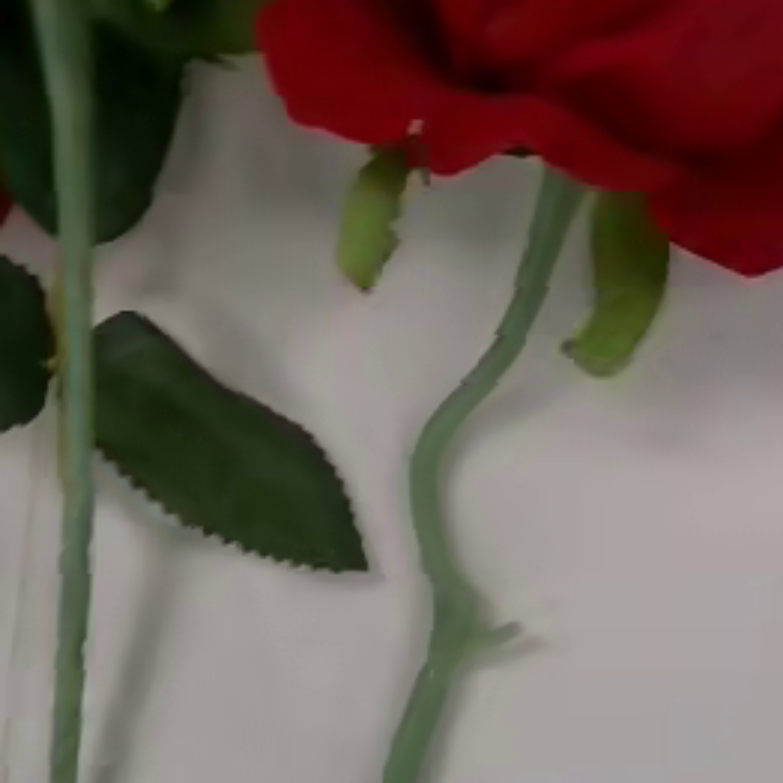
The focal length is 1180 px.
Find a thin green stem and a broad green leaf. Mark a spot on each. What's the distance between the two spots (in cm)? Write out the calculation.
Thin green stem: at (461, 626), depth ≈ 18.6 cm
Broad green leaf: at (201, 452), depth ≈ 19.4 cm
Gap in the image plane ≈ 4.9 cm
Depth gap = 19.4 - 18.6 = 0.8 cm
Distance = sqrt(gap in the image plane^2 + depth gap^2) = sqrt(4.9^2 + 0.8^2) = 5.0 cm
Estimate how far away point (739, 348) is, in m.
0.167
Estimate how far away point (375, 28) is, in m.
0.137
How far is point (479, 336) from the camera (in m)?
0.183
